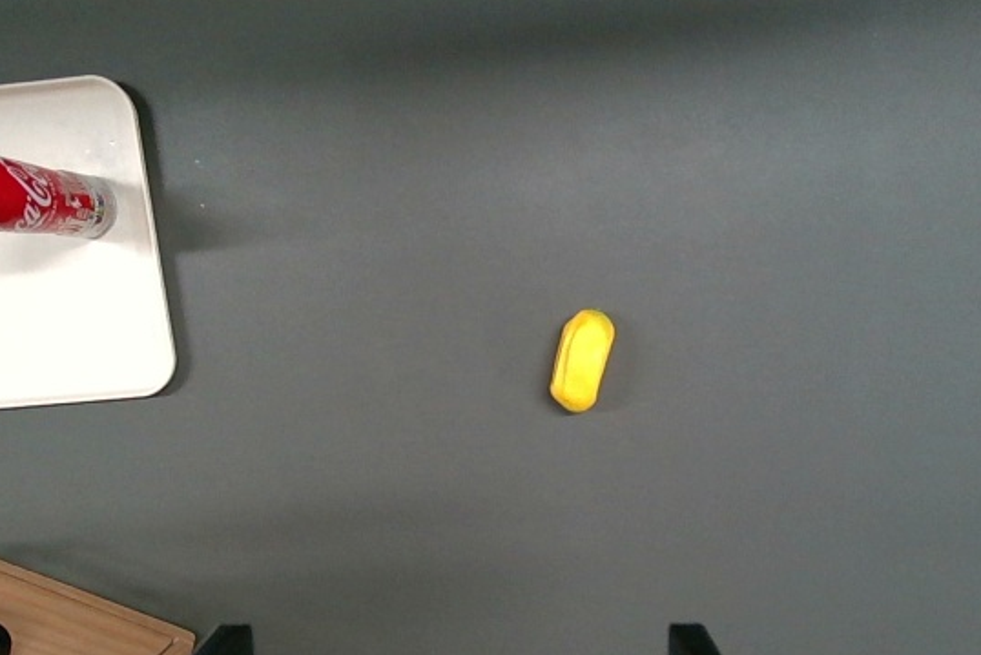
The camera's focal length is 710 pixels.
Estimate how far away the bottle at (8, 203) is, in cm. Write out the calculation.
Actual size ≈ 4.9 cm
Edge pixels: (5, 230), (13, 161)
Size in the image = √((13 − 5)² + (230 − 161)²) = 69 px
Distance from the camera = focal length × actual size / size in the image = 710 × 4.9 / 69 = 50.4 cm
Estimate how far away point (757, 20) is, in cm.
55.2
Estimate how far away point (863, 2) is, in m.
0.548
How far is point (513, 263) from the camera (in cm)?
58.8
